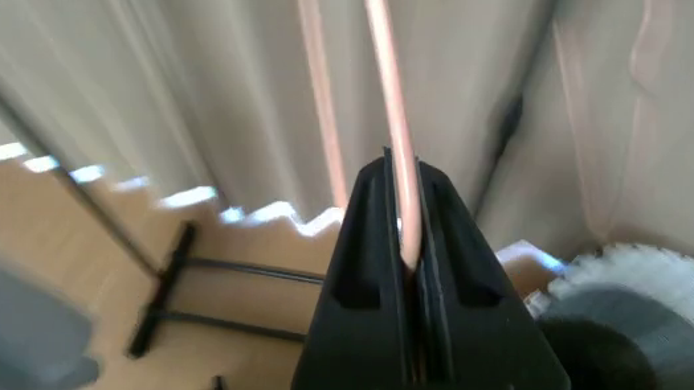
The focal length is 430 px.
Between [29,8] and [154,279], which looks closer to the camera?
[29,8]

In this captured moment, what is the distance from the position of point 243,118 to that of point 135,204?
0.53 m

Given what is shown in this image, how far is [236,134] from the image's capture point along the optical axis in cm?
104.7

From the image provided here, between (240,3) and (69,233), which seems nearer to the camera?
(240,3)

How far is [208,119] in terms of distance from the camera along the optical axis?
3.373 feet

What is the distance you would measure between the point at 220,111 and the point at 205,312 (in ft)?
1.73

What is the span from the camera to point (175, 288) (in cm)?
117.8

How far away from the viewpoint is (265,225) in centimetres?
125.9

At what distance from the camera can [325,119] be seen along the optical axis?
3.201 feet

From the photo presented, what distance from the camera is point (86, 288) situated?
46.37 inches

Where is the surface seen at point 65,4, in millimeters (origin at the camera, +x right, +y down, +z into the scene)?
(-497, -338, 781)

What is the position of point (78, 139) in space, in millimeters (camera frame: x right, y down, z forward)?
(-686, -143, 1135)

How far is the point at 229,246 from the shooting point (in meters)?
1.23

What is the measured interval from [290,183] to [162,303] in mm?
463

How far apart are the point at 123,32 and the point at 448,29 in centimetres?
60.1

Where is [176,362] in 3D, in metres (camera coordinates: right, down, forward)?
(-0.420, 0.417, 1.089)

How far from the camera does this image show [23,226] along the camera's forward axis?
127.4 cm

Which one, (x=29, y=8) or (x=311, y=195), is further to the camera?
(x=311, y=195)

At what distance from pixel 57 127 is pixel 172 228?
0.38m

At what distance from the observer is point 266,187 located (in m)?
1.24

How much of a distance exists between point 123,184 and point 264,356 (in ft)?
2.20
